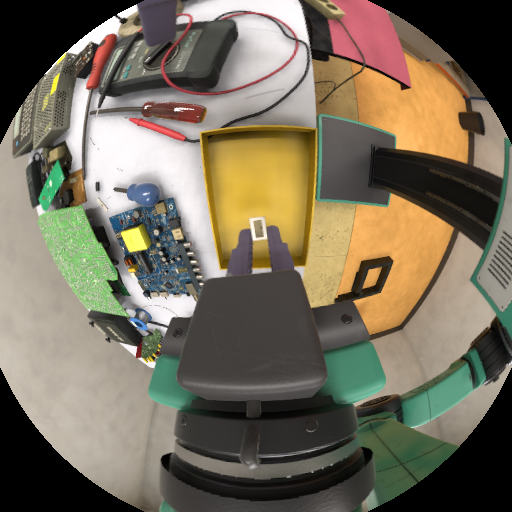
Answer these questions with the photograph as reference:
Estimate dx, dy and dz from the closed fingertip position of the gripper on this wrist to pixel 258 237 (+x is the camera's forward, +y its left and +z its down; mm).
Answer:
(-2, 1, 3)

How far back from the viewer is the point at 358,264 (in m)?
1.17

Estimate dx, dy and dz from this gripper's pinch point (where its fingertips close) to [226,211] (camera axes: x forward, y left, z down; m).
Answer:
(0.021, 0.038, -0.030)

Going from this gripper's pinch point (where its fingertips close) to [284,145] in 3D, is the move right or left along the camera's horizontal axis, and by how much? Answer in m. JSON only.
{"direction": "right", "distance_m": 0.026}

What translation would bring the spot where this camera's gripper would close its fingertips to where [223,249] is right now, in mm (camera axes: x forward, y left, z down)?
(50, 46, 13)

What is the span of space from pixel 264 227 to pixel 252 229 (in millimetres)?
12

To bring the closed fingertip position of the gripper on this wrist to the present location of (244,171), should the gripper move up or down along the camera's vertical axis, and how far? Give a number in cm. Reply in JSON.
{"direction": "up", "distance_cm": 6.9}

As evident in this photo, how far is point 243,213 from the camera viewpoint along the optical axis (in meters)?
0.19

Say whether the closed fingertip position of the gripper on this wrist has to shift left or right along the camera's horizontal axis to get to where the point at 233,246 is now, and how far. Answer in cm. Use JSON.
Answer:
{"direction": "left", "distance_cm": 3.3}

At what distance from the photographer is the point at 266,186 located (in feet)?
0.57

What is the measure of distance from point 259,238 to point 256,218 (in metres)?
0.02

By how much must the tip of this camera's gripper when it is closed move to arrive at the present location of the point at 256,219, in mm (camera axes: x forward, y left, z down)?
(-13, 3, -13)

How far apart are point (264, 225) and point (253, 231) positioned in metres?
0.01

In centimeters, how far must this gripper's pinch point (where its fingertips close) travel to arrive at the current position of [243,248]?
4.3

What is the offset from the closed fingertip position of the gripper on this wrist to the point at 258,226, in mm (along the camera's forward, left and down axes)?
(-9, 1, -7)

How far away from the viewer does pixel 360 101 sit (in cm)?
53.9

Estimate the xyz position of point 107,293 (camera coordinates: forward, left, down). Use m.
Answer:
(0.228, 0.284, 0.072)

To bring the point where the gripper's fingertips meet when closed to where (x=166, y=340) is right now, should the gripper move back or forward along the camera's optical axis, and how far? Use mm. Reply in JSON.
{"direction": "back", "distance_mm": 111}

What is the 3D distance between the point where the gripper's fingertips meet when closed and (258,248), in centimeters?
5.1

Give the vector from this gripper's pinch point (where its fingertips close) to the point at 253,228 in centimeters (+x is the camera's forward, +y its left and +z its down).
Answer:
(-0.8, 0.6, -0.5)
